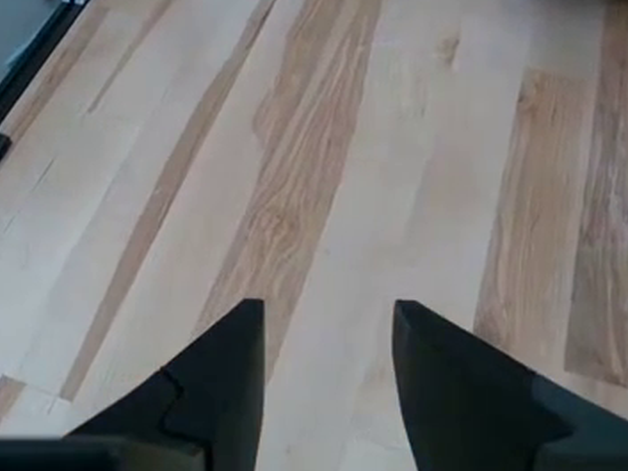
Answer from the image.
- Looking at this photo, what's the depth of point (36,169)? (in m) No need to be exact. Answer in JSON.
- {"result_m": 0.35}
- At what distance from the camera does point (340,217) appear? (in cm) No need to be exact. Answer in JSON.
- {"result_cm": 33}
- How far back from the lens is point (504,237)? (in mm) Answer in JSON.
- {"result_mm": 317}
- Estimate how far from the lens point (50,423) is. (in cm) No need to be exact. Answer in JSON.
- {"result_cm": 28}
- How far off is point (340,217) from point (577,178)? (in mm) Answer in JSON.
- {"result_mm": 135}
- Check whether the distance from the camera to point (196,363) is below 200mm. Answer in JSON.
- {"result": true}
